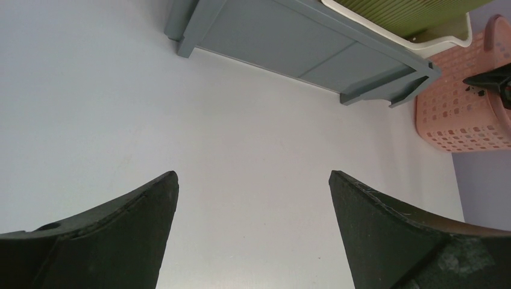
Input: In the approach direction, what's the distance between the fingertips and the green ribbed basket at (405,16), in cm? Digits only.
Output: 25
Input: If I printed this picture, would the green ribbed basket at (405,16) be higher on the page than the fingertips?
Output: yes
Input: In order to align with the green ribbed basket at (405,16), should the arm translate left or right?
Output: right
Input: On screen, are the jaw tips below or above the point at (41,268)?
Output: above
